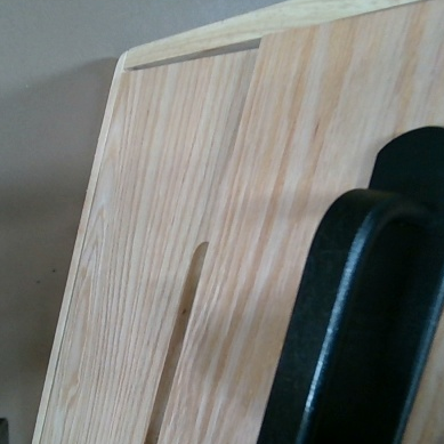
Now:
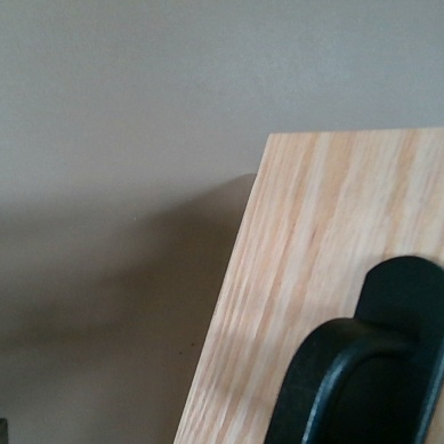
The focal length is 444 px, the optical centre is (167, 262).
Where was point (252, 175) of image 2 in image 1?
[112, 63]
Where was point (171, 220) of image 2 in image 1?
[3, 118]
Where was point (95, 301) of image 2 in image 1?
out of view
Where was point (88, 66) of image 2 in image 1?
out of view
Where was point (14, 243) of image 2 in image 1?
out of view
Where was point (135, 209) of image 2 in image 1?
out of view
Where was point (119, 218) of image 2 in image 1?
out of view
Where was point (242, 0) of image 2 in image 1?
out of view
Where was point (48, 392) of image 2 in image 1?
out of view
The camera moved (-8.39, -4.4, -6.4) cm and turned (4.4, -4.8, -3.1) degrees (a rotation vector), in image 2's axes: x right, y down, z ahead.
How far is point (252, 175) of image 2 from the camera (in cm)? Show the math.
Same point in image 1: (112, 63)
Lens distortion: small
Without the rotation = (112, 63) rotated by (-4.4, 4.8, 3.1) degrees = (160, 102)
Shift in x = 160 − 252 = -92 px
Pixels from centre = 160 − 167 = -7 px
Depth = (focal length × move right − pixels from centre × move ahead) / shift = (444 × (-8.39) − (-7) × (-6.4)) / (-92) = (-3725.16 − 44.8) / (-92) = -3769.96 / (-92) = 41.0 cm
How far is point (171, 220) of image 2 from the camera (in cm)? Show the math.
Same point in image 1: (3, 118)
Lens distortion: small
Without the rotation = (3, 118) rotated by (-4.4, 4.8, 3.1) degrees = (54, 151)
Shift in x = 54 − 171 = -117 px
Pixels from centre = 54 − 167 = -113 px
Depth = (focal length × move right − pixels from centre × move ahead) / shift = (444 × (-8.39) − (-113) × (-6.4)) / (-117) = (-3725.16 − 723.2) / (-117) = -4448.36 / (-117) = 38.0 cm
